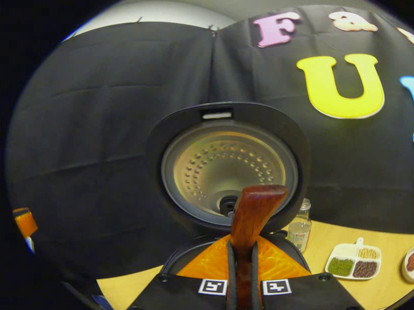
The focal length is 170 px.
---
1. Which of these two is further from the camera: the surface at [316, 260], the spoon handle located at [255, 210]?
Farther: the surface at [316, 260]
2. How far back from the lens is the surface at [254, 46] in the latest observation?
The camera is 0.664 m from the surface at [254, 46] in the latest observation.
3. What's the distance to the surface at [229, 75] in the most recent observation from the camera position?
Close to 0.778 m.
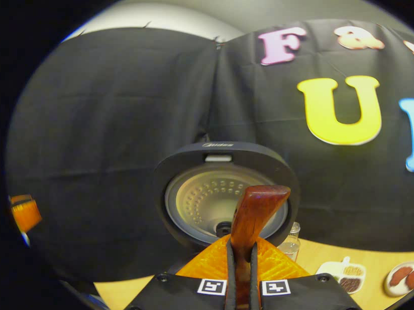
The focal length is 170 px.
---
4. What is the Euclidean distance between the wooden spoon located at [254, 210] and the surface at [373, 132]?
Just about 0.651 m.
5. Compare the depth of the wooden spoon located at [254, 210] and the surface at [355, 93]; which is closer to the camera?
I'd say the wooden spoon located at [254, 210].
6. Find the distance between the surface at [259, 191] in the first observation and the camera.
Estimated at 0.089 m.
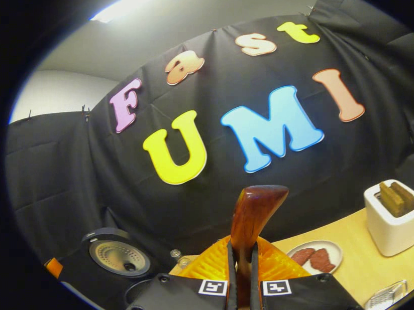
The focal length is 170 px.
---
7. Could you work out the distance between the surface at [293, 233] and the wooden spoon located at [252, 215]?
Close to 0.689 m.
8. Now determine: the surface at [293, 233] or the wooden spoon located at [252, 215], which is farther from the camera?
Looks like the surface at [293, 233].
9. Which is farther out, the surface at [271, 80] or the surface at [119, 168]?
Looks like the surface at [119, 168].
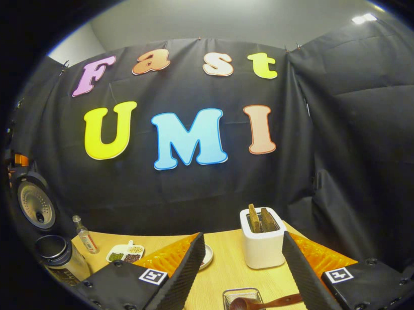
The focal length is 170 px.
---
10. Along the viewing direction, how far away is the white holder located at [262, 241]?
Approximately 0.337 m.
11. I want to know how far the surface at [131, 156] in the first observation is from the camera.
It's 0.740 m away.
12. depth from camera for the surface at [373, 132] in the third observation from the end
0.355 m.
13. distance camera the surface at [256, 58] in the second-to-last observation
Depth: 0.650 m.
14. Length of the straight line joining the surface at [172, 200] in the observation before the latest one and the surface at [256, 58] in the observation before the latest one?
0.916 m or so.
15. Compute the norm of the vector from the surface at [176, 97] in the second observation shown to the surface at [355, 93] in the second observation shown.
Approximately 1.164 m.
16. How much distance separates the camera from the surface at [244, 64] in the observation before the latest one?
The depth is 0.670 m.
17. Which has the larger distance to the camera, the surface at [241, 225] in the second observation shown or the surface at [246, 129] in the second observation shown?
The surface at [246, 129] in the second observation shown, I'd say.
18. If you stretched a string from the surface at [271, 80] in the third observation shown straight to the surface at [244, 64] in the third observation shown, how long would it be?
The distance is about 0.173 m.
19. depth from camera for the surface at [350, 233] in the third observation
That's 0.302 m.
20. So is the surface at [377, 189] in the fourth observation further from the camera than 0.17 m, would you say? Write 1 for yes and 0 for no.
1
